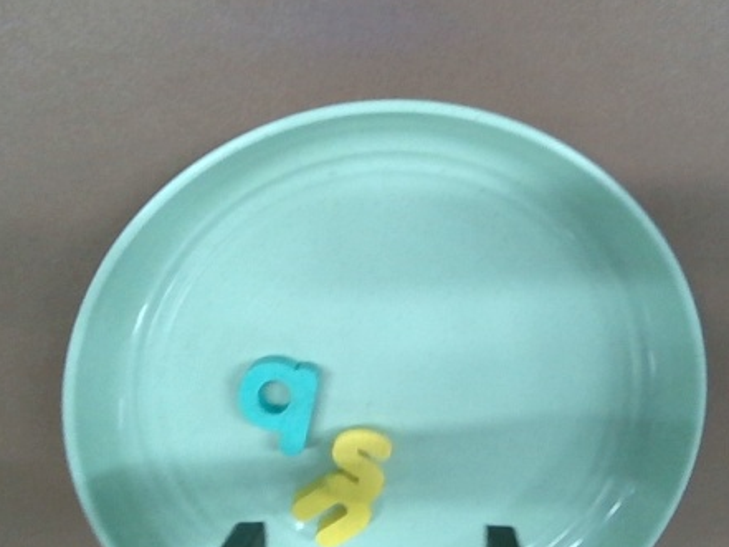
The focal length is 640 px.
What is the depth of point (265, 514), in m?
0.226
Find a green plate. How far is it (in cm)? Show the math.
Pixel: (491, 311)
Opposite edges: (105, 544), (661, 235)
Span in the image = √((661 - 105)² + (544 - 235)²) = 636 px
True span ≈ 19.5 cm
Depth = focal length × true span / span in the image = 640 × 19.5 / 636 = 19.6 cm
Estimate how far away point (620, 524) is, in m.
0.227
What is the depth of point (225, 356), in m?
0.208
